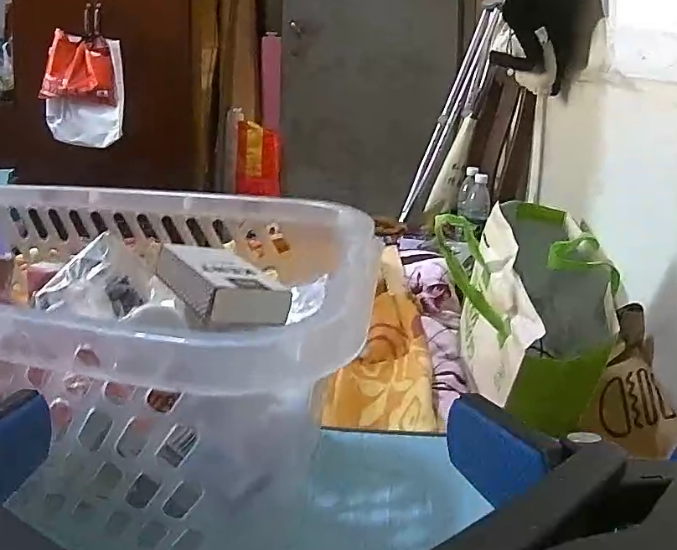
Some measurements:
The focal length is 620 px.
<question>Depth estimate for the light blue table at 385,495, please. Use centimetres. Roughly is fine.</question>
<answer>30 centimetres</answer>
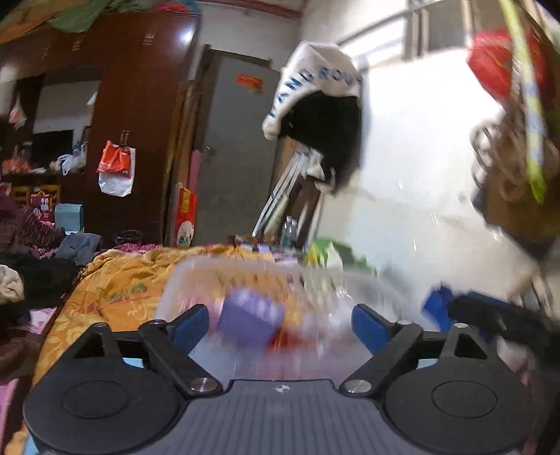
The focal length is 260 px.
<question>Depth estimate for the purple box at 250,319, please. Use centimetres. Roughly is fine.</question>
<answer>23 centimetres</answer>
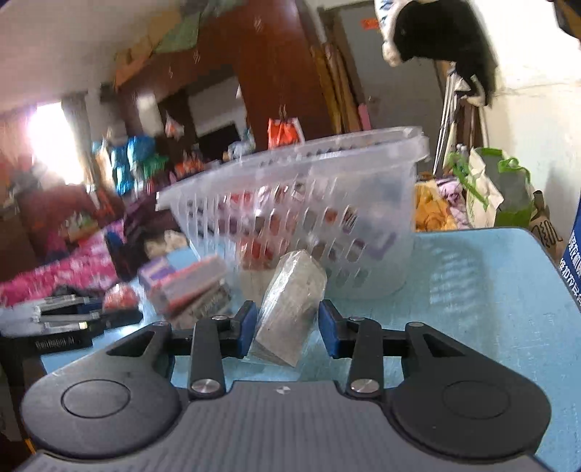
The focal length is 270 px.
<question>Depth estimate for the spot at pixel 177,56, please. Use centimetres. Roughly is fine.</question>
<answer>231 centimetres</answer>
